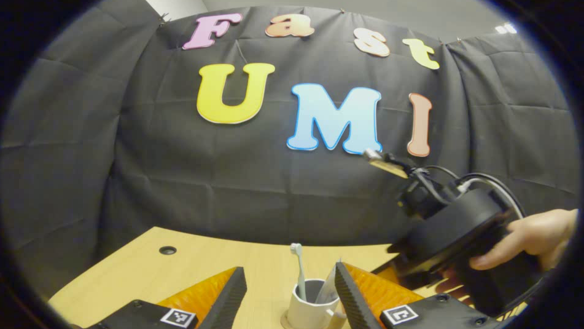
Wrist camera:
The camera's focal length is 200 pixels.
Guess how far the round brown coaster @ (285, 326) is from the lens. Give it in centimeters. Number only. 25.8
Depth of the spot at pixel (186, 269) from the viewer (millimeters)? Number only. 416
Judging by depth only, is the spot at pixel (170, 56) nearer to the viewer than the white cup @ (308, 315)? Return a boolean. false
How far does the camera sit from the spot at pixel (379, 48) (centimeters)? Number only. 82.1
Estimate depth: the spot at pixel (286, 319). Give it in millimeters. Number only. 282
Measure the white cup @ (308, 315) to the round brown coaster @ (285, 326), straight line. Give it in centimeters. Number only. 7.2
